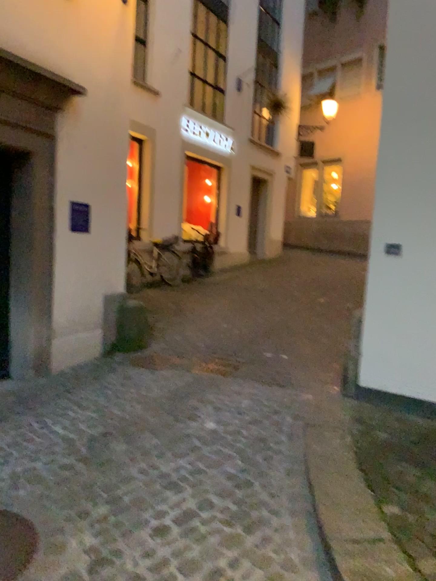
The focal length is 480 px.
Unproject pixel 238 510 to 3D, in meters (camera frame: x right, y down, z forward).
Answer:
(0.10, 1.08, 2.29)

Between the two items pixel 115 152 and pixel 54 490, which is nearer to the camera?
pixel 54 490

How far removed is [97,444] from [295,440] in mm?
1220

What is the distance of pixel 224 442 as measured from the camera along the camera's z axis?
2.99 metres

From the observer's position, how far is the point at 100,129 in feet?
15.5

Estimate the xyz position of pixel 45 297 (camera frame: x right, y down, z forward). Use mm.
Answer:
(-1545, 119, 4332)

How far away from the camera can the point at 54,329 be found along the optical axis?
4422mm

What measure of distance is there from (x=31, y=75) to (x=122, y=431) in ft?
9.57

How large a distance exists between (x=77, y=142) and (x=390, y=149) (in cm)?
278

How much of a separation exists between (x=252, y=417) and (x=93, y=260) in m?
2.35

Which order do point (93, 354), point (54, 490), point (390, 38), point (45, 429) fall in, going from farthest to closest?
point (93, 354), point (390, 38), point (45, 429), point (54, 490)

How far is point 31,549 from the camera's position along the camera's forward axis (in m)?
2.02

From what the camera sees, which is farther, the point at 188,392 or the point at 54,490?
the point at 188,392

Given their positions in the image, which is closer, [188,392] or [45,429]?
[45,429]

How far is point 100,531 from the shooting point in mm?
2111

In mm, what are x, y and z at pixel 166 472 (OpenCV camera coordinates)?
(-279, 1021, 2613)

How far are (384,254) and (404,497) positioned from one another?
1758mm

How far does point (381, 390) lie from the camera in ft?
11.7

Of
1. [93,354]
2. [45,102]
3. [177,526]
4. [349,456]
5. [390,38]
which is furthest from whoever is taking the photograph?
[93,354]

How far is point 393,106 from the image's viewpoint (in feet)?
11.2

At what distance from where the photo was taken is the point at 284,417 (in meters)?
3.37

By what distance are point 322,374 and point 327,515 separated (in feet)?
8.26

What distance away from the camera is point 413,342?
135 inches
